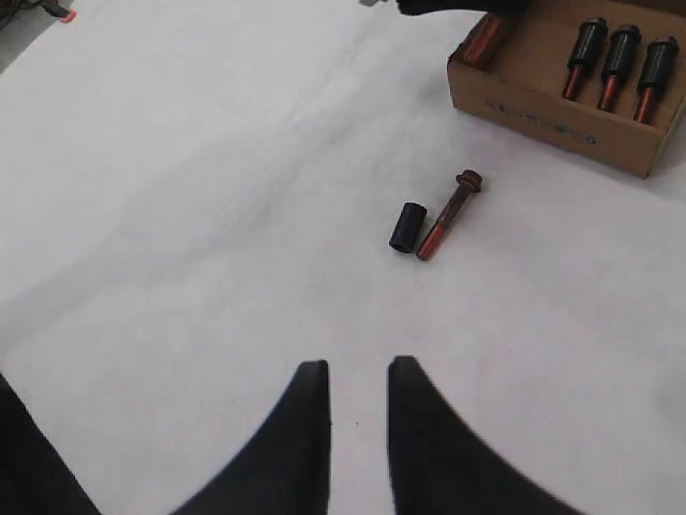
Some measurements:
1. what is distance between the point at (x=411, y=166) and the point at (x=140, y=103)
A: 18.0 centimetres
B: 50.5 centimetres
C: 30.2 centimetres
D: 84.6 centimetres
C
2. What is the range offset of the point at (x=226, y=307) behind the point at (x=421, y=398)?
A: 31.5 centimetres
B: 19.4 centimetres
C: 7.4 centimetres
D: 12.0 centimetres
A
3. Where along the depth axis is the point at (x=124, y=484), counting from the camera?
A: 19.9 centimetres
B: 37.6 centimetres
B
